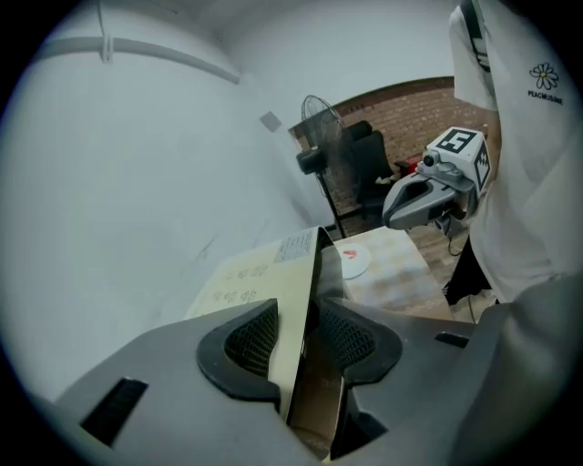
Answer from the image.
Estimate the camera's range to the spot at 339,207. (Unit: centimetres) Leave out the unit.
133.7
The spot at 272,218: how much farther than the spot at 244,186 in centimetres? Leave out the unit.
13.2
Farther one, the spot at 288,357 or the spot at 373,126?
spot at 373,126
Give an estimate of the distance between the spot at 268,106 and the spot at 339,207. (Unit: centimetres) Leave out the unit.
114.3
